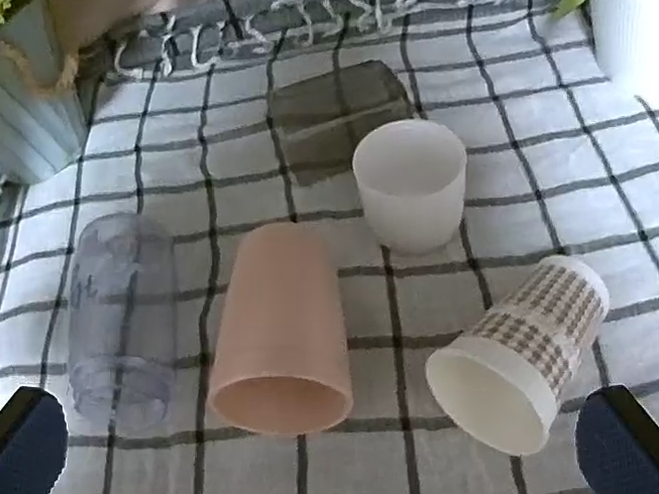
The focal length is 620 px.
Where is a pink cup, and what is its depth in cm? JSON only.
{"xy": [281, 338], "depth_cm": 30.2}
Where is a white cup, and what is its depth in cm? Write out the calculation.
Pixel: (407, 183)
Opposite edges: (401, 120), (426, 253)
Span in pixels = √((426 − 401)² + (253 − 120)²) = 135 px
Physical span ≈ 8.5 cm
Depth = focal length × physical span ÷ span in pixels = 620 × 8.5 ÷ 135 = 39.0 cm
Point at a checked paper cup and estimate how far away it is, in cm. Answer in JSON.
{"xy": [523, 353], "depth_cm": 27.1}
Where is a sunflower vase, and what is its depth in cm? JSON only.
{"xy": [6, 86], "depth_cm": 43.8}
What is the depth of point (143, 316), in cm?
37.5
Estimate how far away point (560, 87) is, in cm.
47.8
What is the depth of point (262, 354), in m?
0.296
